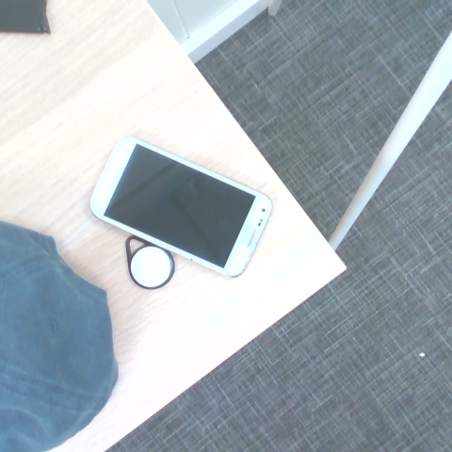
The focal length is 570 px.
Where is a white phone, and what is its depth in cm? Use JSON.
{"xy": [181, 204], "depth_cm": 43.1}
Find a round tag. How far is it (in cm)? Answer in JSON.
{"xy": [151, 266], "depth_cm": 43.3}
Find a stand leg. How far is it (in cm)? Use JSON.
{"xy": [409, 122], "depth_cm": 65.1}
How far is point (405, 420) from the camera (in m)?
1.201
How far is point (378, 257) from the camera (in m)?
1.220
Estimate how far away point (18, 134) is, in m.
0.438
